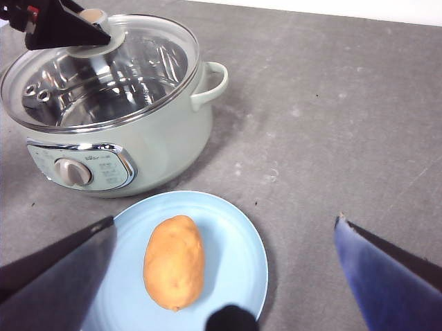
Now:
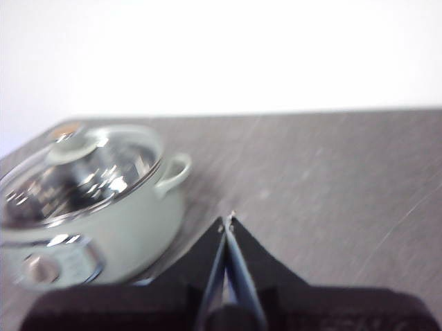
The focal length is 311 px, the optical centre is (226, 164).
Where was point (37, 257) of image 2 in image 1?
[67, 162]
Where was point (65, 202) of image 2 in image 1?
[83, 98]
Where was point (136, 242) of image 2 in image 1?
[168, 153]
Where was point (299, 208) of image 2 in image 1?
[333, 132]
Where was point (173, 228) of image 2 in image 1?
[202, 141]
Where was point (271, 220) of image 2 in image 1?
[303, 142]
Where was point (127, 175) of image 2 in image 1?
[149, 74]
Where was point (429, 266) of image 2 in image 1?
out of view
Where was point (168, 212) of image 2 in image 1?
[199, 124]
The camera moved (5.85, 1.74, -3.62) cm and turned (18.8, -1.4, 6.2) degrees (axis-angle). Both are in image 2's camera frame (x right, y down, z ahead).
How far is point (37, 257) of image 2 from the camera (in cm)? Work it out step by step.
Same point in image 1: (67, 162)
Lens distortion: small
Corrected for the turn = (67, 162) rotated by (-18.8, 1.4, -6.2) degrees = (73, 285)
Shift in x = 73 - 37 = 36 px
Pixels from centre = 73 - 226 = -153 px
Depth = (focal length * move right - pixels from centre * move ahead) / shift = (311 * 5.85 - (-153) * (-3.62)) / 36 = (1819.35 - 553.86) / 36 = 1265.49 / 36 = 35.2 cm
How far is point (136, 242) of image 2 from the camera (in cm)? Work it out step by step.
Same point in image 1: (168, 153)
Lens distortion: small
Corrected for the turn = (168, 153) rotated by (-18.8, 1.4, -6.2) degrees = (178, 264)
Shift in x = 178 - 136 = 42 px
Pixels from centre = 178 - 226 = -48 px
Depth = (focal length * move right - pixels from centre * move ahead) / shift = (311 * 5.85 - (-48) * (-3.62)) / 42 = (1819.35 - 173.76) / 42 = 1645.59 / 42 = 39.2 cm
